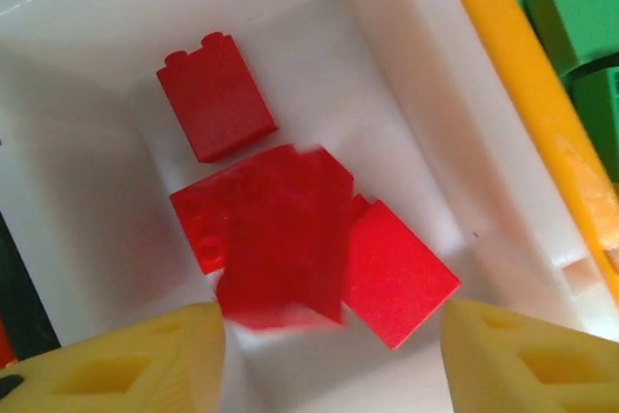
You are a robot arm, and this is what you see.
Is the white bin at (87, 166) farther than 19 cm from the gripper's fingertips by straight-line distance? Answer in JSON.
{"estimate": false}
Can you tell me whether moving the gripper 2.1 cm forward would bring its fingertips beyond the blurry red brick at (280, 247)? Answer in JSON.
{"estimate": false}
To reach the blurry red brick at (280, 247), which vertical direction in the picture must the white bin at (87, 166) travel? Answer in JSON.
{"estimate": "down"}
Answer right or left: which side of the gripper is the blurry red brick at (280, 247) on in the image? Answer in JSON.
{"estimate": "left"}
